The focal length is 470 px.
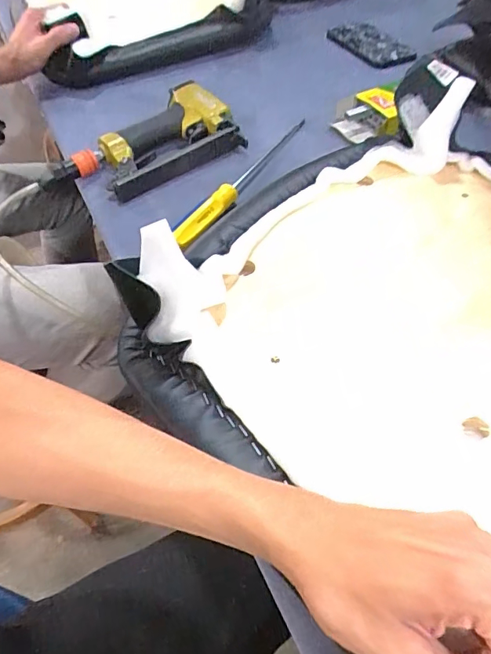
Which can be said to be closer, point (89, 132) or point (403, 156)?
point (403, 156)

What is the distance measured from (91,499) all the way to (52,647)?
200mm

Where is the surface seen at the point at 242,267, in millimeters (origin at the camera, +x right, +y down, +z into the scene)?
(-2, -53, 418)

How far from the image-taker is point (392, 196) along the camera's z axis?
48.1cm

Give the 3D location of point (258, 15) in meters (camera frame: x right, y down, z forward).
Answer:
(0.022, -0.541, 0.819)

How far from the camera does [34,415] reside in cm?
24.4

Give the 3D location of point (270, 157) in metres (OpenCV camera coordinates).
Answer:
(0.032, -0.219, 0.609)

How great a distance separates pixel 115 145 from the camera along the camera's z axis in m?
0.594

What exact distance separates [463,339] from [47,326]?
44.7cm

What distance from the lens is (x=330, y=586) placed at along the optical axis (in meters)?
0.227

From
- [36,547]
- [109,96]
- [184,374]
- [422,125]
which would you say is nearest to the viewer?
[184,374]

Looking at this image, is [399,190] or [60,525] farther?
[60,525]

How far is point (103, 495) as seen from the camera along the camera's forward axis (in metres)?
0.248

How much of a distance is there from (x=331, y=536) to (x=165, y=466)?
9.2 cm

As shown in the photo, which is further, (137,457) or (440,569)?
(137,457)

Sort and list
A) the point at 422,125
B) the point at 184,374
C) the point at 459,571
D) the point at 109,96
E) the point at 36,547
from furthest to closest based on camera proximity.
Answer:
the point at 36,547, the point at 109,96, the point at 422,125, the point at 184,374, the point at 459,571

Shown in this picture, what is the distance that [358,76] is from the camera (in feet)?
2.413

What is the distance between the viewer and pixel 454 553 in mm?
213

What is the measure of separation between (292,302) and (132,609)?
0.289 meters

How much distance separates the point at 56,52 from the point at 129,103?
0.452 feet

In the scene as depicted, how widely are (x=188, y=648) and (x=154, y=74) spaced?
0.801 metres

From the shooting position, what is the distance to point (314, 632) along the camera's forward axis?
0.284 meters

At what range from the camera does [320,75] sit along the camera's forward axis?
2.419 feet
